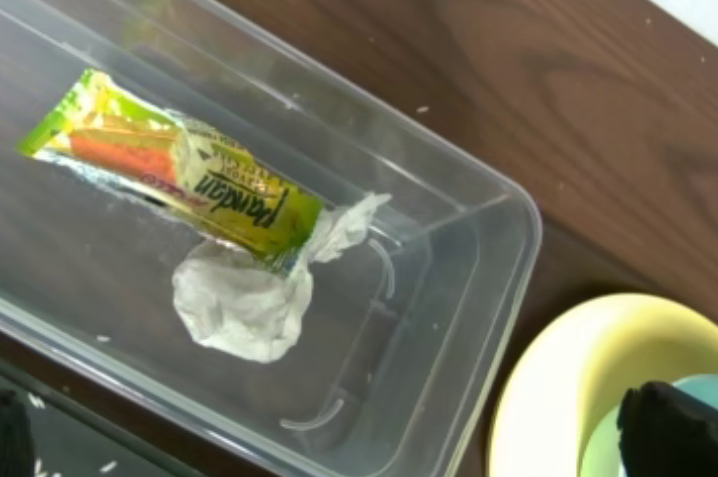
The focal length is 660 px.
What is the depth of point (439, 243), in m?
0.312
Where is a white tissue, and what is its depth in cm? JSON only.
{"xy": [239, 302], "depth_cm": 28.8}
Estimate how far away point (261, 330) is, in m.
0.296
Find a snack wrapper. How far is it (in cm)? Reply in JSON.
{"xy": [162, 156], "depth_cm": 30.1}
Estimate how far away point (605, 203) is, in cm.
39.3
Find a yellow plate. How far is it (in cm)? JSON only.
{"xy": [625, 340], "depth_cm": 35.5}
